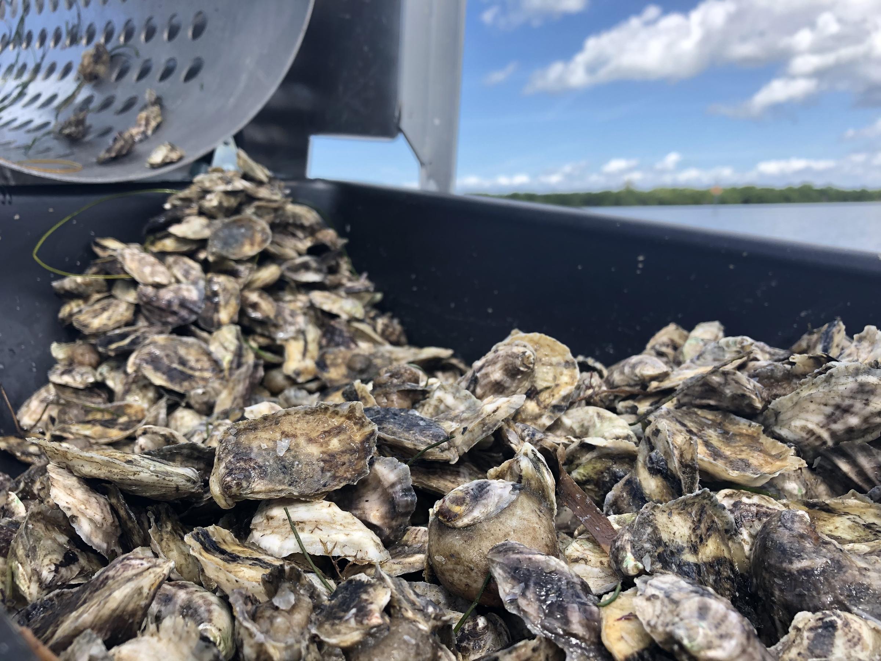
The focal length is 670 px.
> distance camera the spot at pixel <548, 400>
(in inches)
15.9 in or so.
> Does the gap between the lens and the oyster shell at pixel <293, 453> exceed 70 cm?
no
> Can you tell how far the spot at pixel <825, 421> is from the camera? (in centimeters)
I'd say 32.3 cm.
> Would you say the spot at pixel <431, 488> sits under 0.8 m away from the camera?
yes
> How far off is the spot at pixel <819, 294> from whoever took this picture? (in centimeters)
43.3 cm or so.
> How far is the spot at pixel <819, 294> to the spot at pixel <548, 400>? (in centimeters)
About 19.4 cm, straight-line.
